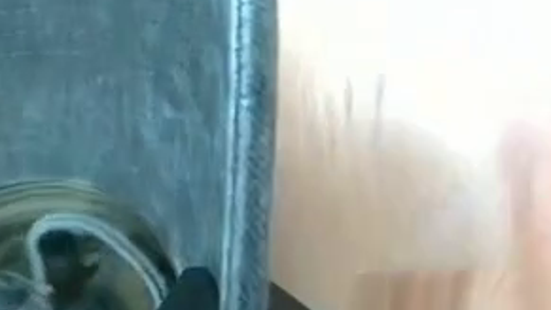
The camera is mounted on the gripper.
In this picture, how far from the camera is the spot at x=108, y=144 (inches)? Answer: roughly 5.8 in
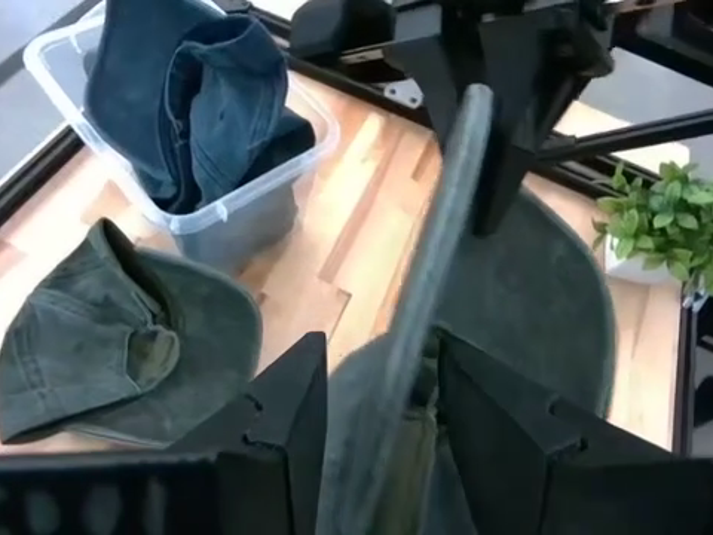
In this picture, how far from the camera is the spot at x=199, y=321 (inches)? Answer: roughly 17.8 in
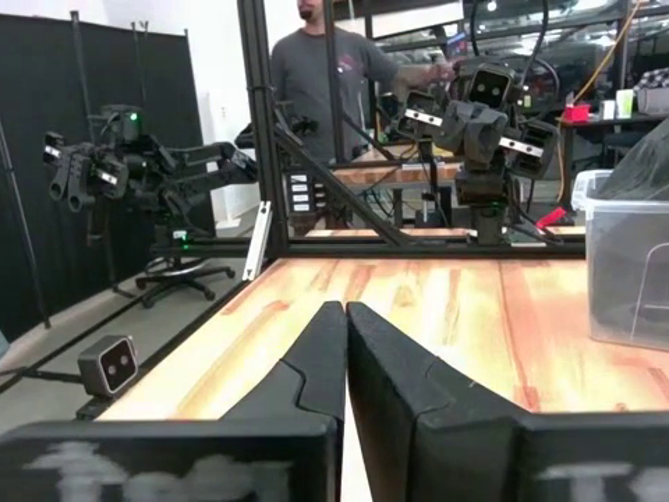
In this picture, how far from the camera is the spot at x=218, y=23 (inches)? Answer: roughly 141.2 in
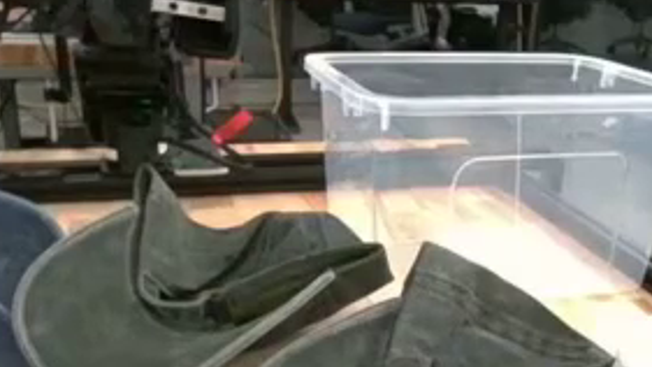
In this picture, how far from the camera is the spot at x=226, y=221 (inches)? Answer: roughly 26.4 in
